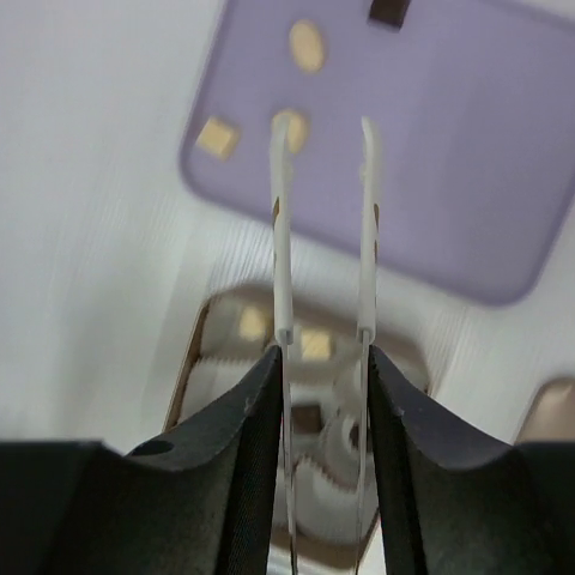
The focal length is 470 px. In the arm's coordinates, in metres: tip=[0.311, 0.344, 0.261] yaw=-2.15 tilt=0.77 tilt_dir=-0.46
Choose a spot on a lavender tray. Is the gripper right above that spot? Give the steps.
Lavender tray: at (490, 96)
Going straight down, the gripper lands at: (360, 284)
Offset right in the picture: about 0.100 m
Offset up in the picture: about 0.148 m
Picture right, in the arm's axes = (cos(yaw), sin(yaw)) = (cos(-2.15), sin(-2.15)) = (-0.547, -0.837)
Picture up, in the arm's axes = (-sin(yaw), cos(yaw)) = (0.837, -0.547)
Move = offset right * picture right + offset up * picture up = 0.100 * (-0.547, -0.837) + 0.148 * (0.837, -0.547) = (0.069, -0.165) m
Goal = tip + move = (0.311, 0.344) + (0.069, -0.165) = (0.380, 0.179) m
Distance to move = sqrt(0.069^2 + (-0.165)^2) = 0.179 m
Lined up (within 0.02 m)? 0.179 >= 0.02, so no
